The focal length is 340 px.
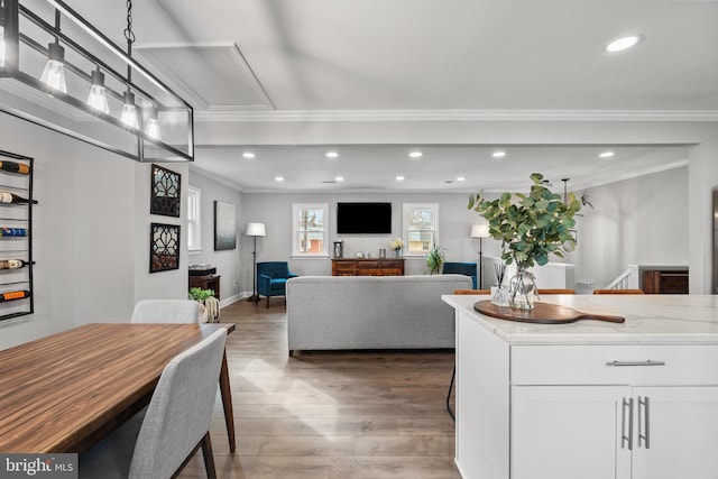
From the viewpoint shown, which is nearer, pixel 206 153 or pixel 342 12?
pixel 342 12

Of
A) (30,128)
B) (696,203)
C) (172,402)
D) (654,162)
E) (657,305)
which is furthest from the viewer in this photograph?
(654,162)

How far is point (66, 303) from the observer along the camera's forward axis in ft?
10.1

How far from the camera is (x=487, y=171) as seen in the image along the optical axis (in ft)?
19.1

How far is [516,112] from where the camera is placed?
10.6 ft

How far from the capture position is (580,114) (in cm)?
323

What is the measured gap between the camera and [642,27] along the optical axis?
78.0 inches

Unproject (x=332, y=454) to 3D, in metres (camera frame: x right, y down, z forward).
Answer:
(-0.16, 1.28, 2.02)

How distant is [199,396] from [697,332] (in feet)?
6.19

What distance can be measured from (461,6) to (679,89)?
7.50 ft

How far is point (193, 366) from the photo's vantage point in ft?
3.87

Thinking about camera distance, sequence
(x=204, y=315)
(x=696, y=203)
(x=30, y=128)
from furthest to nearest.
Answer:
(x=204, y=315) → (x=696, y=203) → (x=30, y=128)

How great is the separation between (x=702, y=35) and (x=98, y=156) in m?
4.69

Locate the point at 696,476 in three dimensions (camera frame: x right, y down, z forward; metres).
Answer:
(1.26, 0.88, 1.27)

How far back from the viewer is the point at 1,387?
1.21 m

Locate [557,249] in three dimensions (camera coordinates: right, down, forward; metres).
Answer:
(0.92, 0.05, 1.58)

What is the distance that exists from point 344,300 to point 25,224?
2784 millimetres

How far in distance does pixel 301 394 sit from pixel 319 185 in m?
5.03

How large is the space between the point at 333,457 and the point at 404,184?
18.9 ft

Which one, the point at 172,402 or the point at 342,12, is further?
the point at 342,12

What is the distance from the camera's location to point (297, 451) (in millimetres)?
2053

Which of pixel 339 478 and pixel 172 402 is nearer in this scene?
pixel 172 402

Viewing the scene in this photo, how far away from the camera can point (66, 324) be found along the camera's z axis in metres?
3.10
